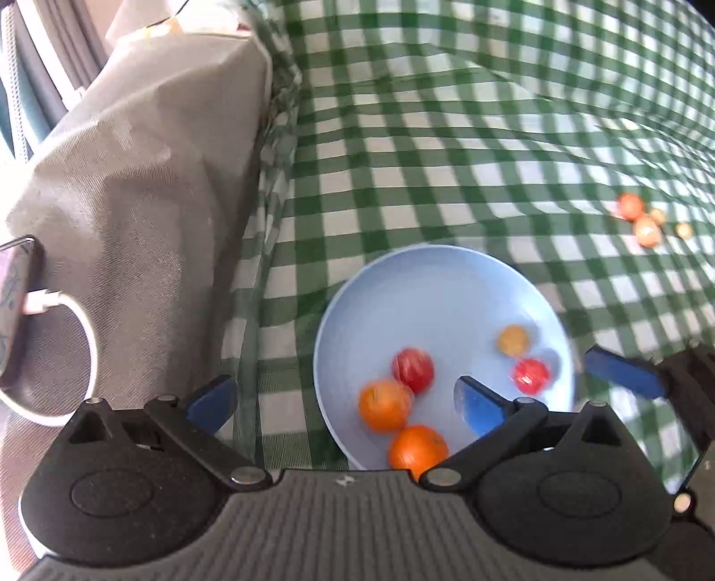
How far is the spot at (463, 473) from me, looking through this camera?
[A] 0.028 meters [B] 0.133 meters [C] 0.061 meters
C
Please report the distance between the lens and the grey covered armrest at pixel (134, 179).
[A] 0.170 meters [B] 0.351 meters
A
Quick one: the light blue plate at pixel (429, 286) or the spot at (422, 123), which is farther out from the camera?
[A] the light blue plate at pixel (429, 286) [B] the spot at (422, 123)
B
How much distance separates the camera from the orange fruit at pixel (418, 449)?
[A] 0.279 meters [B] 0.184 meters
B
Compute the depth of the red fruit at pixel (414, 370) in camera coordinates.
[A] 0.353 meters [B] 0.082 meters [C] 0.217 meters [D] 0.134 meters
C
